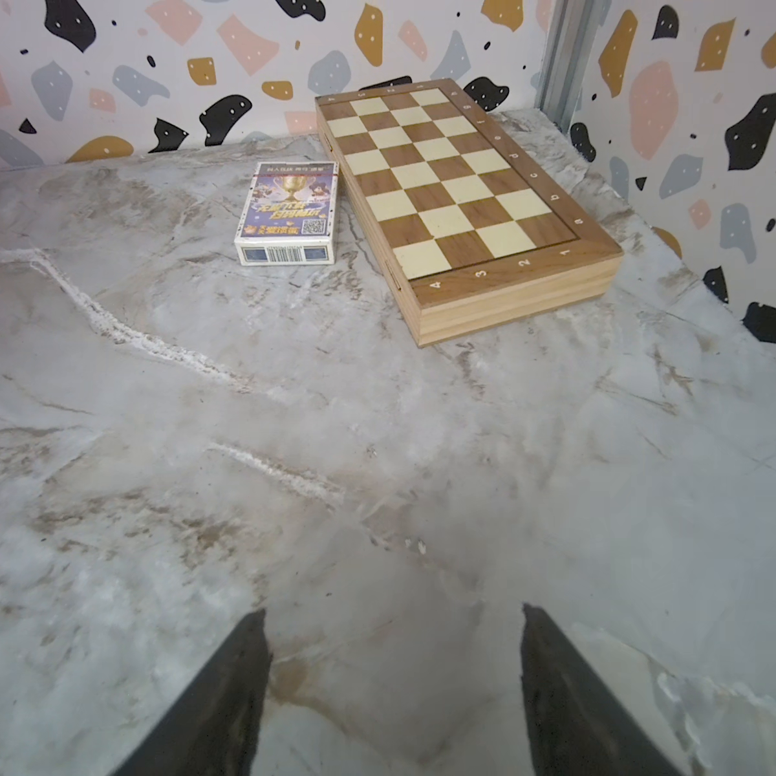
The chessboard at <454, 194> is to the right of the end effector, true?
Yes.

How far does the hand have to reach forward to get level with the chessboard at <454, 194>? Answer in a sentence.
The gripper's remaining advance to be level with the chessboard at <454, 194> is 9.1 inches.

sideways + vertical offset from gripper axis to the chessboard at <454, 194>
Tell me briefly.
Move 1.4 inches to the right and 2.6 inches up.

